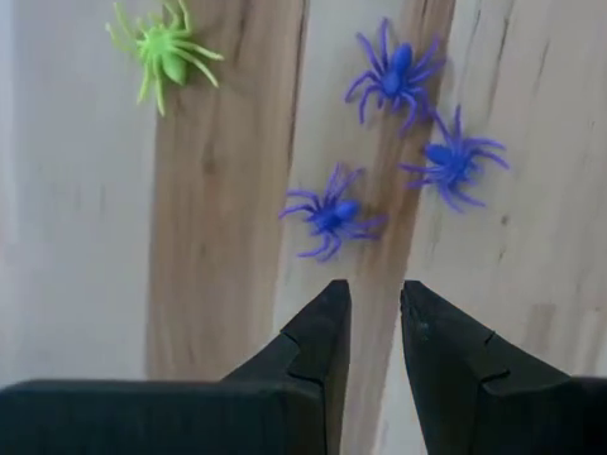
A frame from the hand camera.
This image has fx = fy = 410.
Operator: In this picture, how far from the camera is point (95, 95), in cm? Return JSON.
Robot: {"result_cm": 13.5}
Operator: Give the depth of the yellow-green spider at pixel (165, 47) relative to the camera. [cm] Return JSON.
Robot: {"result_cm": 12.8}
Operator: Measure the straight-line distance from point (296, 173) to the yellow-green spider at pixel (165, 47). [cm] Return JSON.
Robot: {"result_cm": 5.5}
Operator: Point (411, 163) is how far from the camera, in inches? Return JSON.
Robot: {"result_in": 5.2}
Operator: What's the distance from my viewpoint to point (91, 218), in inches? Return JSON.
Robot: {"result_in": 5.6}
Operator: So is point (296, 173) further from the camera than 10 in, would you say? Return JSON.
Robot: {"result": false}
